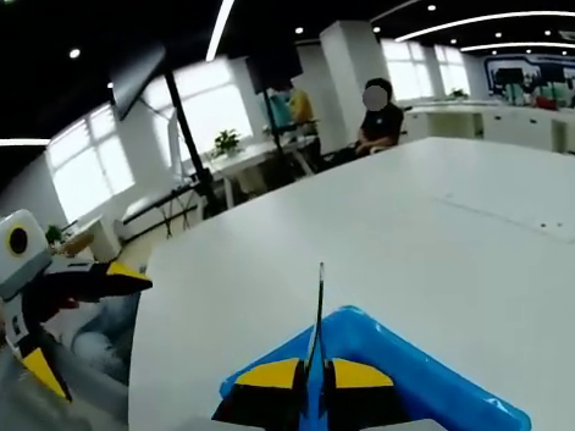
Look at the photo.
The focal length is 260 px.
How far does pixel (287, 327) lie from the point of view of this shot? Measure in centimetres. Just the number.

25.9

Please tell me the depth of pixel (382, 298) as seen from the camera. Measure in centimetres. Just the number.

25.4

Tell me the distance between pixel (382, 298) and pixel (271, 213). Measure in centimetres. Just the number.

39.7

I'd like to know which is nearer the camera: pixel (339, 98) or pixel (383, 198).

pixel (383, 198)

